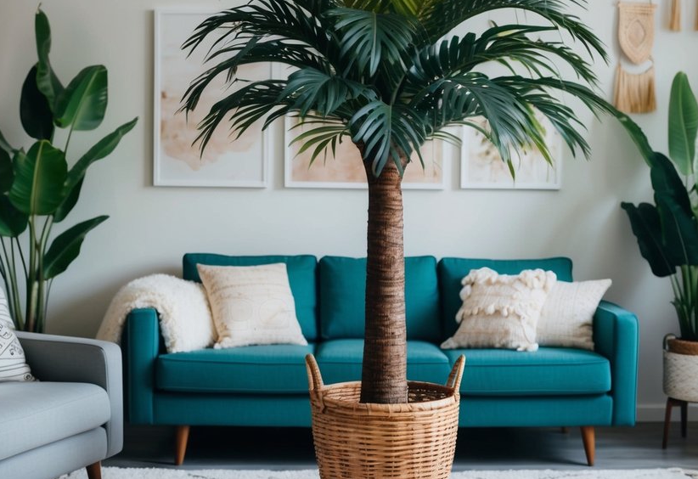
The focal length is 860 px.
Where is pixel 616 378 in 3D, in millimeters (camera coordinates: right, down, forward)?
(1114, 579, 3537)

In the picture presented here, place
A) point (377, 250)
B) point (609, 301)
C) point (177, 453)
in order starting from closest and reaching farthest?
point (377, 250)
point (177, 453)
point (609, 301)

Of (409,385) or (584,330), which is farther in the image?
(584,330)

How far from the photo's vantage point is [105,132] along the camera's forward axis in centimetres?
433

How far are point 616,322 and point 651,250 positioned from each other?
2.14 ft

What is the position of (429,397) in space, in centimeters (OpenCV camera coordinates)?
(27, 54, 291)

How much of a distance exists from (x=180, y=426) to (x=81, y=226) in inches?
43.8

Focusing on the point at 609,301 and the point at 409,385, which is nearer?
the point at 409,385

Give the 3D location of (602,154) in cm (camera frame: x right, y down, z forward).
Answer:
(130, -44, 432)

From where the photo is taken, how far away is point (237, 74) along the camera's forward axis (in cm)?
422

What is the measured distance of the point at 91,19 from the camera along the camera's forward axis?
4299 millimetres

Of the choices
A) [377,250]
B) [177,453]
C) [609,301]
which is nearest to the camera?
[377,250]

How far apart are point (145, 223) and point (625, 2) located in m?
2.67

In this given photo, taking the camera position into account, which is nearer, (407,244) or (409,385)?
(409,385)

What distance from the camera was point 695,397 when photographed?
381 cm

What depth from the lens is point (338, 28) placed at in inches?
94.2

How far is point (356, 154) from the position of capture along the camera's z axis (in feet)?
14.1

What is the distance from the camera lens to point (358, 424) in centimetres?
268

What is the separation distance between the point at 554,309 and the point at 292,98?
1.65m

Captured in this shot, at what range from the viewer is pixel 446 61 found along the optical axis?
275 centimetres

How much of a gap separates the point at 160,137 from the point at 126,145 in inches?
7.3

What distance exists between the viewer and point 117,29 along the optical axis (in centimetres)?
430

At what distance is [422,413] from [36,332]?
2178 mm
